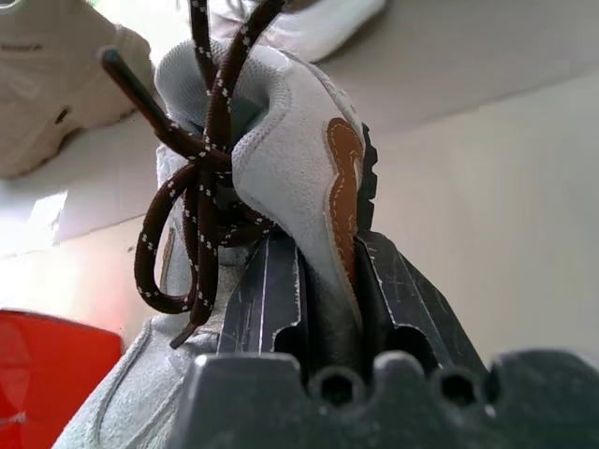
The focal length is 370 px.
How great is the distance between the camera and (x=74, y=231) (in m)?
0.309

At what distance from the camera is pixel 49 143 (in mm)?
361

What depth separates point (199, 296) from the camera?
80 mm

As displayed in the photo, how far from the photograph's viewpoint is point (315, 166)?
7.4 centimetres

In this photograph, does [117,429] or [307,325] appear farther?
[117,429]

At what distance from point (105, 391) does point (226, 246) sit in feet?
0.166

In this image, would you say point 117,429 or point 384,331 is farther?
point 117,429

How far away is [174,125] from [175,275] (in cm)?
4.0

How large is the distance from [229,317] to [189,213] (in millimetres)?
29

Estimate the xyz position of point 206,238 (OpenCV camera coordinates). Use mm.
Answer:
(-19, 3, 80)

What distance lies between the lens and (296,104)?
0.077 metres

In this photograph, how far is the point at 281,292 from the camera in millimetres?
64

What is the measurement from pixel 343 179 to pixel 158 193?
40mm

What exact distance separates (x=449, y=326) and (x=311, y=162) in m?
0.039

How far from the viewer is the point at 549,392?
1.94 inches

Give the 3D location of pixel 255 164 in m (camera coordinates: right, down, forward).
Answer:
(-0.008, -0.012, 0.071)

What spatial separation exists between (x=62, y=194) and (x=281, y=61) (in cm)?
33.3

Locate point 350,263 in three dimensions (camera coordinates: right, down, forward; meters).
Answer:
(0.011, 0.008, 0.071)

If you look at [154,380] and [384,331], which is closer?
[384,331]

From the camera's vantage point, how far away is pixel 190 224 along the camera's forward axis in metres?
0.085

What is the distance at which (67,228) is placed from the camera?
0.314m
